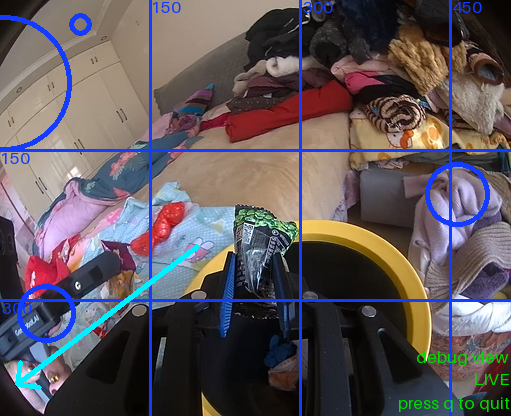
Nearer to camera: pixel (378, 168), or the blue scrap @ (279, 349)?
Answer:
The blue scrap @ (279, 349).
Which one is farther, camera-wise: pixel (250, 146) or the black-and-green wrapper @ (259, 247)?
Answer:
Pixel (250, 146).
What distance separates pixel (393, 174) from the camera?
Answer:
~0.540 meters.
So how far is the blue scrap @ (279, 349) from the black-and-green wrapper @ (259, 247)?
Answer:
~0.321 meters.
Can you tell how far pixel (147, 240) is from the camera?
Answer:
~0.363 meters.
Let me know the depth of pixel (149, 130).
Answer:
~1.330 meters.
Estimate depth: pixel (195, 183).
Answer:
~0.600 meters.
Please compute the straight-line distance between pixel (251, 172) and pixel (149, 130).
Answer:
~1.314 meters.
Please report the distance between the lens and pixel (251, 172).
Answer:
~0.484 meters.
